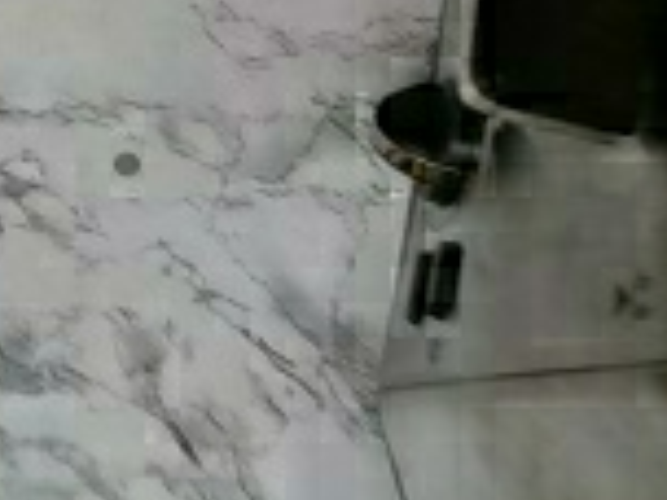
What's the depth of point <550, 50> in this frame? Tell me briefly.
Somewhere near 7.7 inches.
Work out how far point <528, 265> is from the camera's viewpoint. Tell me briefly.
Roughly 9.3 inches.
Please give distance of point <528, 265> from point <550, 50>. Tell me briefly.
~2.1 inches
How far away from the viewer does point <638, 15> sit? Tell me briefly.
About 7.8 inches from the camera.
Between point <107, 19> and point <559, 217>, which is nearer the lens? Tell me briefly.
Point <559, 217>, I think.
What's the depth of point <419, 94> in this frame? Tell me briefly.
Maybe 11.2 inches.
